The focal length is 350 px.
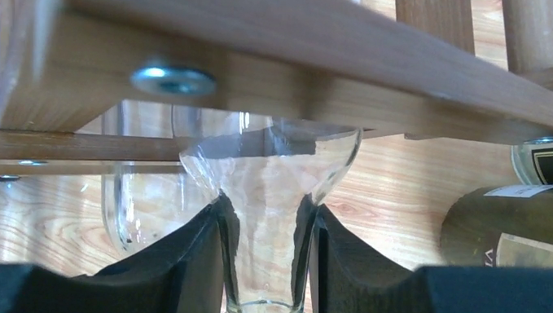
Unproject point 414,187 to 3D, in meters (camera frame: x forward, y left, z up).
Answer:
(0.249, -0.100, -0.023)

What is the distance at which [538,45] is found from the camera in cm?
9.3

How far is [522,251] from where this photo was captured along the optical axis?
14.3cm

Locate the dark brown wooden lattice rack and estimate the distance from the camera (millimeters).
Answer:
[283,44], 47 millimeters

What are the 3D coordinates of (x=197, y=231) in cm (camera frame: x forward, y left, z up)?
(10.3, 2.3, -2.2)

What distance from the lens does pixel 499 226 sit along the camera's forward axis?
168 millimetres

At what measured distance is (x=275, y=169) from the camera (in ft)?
0.346

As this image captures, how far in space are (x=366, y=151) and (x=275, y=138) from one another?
16.3 cm

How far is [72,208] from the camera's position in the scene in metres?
0.276

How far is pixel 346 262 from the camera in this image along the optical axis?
7.9 centimetres

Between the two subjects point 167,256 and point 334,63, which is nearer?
point 334,63

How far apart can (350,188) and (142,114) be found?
15.2cm

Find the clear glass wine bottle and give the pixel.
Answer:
[266,182]

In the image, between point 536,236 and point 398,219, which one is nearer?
point 536,236

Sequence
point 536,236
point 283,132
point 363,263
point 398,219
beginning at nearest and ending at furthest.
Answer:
point 363,263 → point 283,132 → point 536,236 → point 398,219

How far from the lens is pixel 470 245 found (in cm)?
19.2

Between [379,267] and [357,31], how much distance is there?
5.0cm

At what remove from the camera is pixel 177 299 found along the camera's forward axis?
0.072 meters

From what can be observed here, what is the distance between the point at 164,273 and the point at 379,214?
206 millimetres
